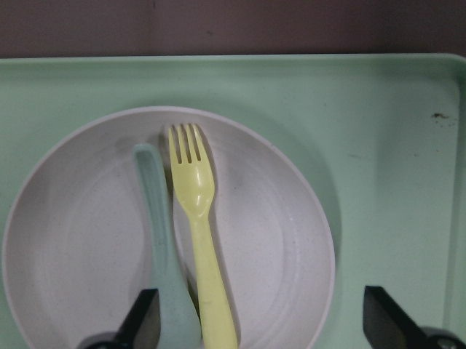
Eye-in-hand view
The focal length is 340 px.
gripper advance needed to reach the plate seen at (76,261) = 6 centimeters
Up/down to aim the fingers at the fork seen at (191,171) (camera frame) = Up
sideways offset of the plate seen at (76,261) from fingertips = Left: 12 centimeters
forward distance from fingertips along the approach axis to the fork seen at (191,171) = 6 centimeters
